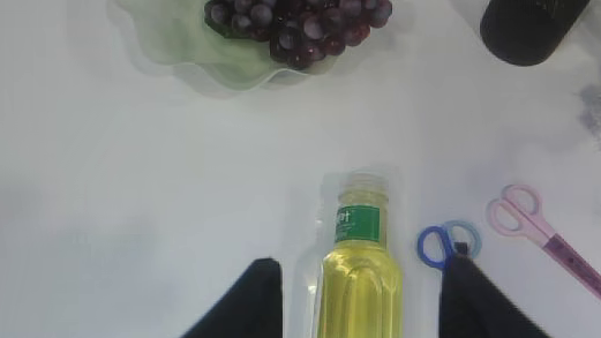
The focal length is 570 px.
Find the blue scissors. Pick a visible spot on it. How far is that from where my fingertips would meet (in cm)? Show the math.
Where the fingertips would meet: pixel (365, 314), depth ≈ 12.0 cm
Blue scissors: pixel (445, 232), depth ≈ 47.7 cm
Ahead = object depth - fingertip depth = 47.7 - 12.0 = 35.7 cm
Right of the fingertips ≈ 7.6 cm
Down from the fingertips ≈ 3.7 cm
Total distance = √(ahead² + right² + down²) = √(35.7² + 7.6² + 3.7²) = 36.7 cm
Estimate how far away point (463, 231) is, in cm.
48.1
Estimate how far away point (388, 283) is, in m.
0.409
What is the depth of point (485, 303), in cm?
9.6
